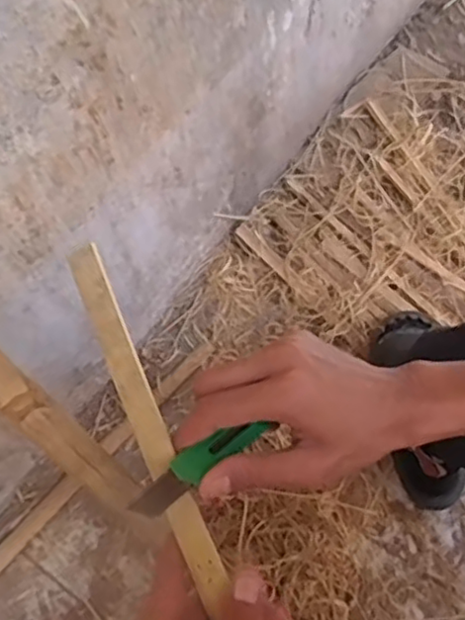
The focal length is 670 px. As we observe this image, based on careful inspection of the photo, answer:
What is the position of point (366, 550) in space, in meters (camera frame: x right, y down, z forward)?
(0.179, 0.321, 0.882)

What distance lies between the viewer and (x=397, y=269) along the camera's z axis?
1.068 meters

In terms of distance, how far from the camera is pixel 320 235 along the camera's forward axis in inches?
44.31

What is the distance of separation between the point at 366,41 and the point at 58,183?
74.9 cm

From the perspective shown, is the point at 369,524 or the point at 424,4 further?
the point at 424,4

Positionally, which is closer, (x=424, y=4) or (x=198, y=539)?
(x=198, y=539)

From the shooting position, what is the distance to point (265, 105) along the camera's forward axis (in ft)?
3.505

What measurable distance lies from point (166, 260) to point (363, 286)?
1.017ft

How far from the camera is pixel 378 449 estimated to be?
393 millimetres

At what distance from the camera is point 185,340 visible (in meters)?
1.095

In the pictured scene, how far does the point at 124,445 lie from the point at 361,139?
2.231ft

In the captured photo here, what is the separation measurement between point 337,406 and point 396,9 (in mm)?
1148

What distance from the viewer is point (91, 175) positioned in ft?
2.668

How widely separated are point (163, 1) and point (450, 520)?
764 mm

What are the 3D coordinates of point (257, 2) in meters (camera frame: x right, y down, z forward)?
(0.035, -0.418, 0.910)

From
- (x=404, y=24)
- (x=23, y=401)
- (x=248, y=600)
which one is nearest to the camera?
(x=248, y=600)

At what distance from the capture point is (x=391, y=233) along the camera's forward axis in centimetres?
109.1

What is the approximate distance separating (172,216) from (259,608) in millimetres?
721

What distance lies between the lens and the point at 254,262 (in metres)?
1.128

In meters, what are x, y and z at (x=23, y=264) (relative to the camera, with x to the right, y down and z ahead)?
(-0.239, -0.052, 0.787)

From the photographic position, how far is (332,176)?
1.185 m

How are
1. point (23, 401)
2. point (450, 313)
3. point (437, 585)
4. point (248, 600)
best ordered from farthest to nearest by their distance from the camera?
point (450, 313)
point (437, 585)
point (23, 401)
point (248, 600)

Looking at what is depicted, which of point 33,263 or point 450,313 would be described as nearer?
point 33,263
